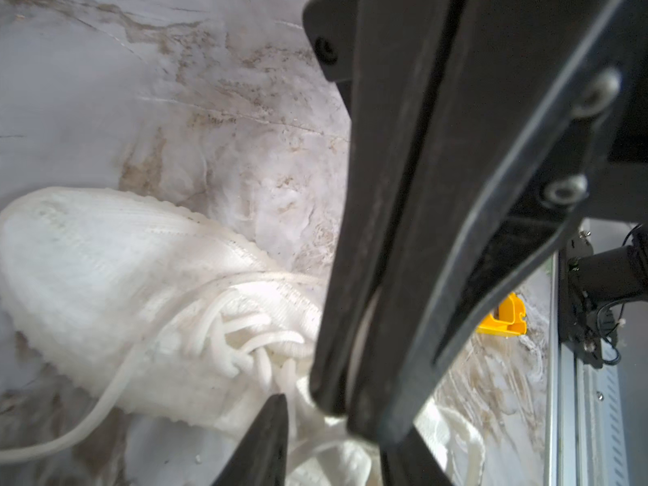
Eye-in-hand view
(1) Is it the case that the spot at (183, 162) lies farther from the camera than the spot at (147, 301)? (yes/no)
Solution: Yes.
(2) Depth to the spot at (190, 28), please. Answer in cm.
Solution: 22.0 cm.
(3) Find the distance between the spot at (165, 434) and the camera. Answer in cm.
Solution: 12.9 cm.
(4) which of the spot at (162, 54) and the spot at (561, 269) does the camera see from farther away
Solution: The spot at (561, 269).
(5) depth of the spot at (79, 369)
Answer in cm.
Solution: 10.2 cm.
